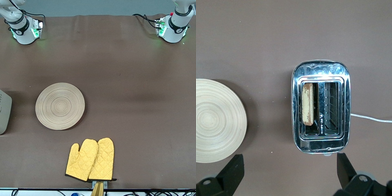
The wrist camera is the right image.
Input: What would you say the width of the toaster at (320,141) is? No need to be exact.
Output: ~153 millimetres.
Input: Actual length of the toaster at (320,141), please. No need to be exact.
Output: ~244 millimetres.
